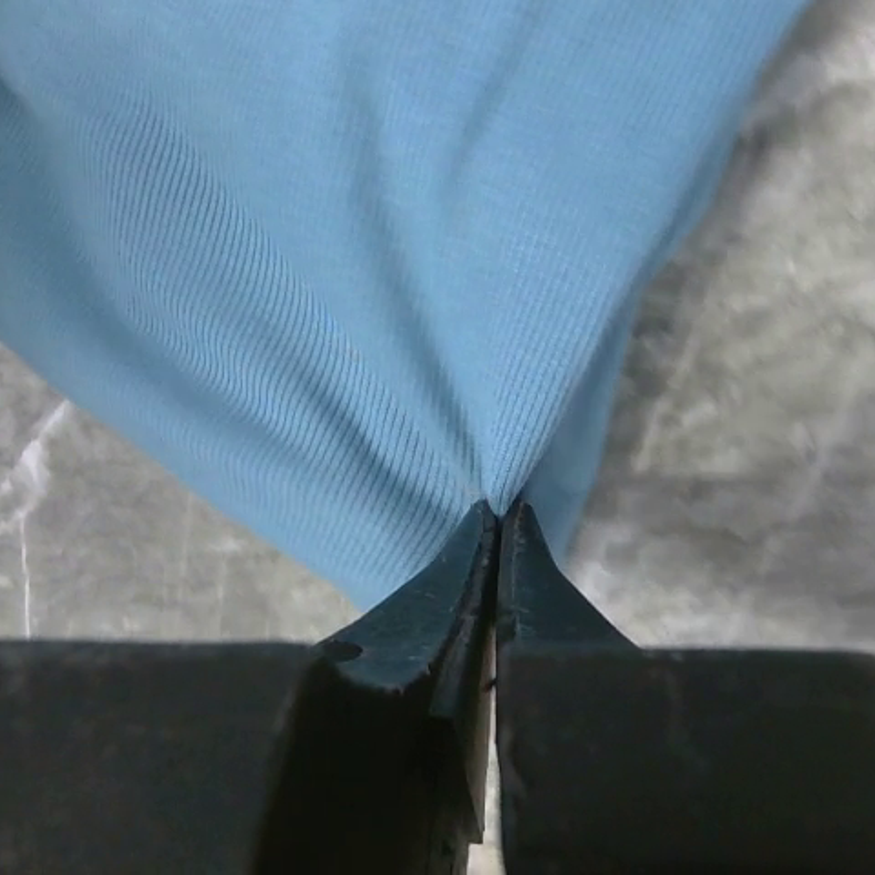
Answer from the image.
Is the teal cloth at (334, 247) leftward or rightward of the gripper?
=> Left.
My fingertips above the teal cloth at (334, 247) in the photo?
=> No.
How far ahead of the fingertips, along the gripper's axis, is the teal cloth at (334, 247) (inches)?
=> 2.3 inches.
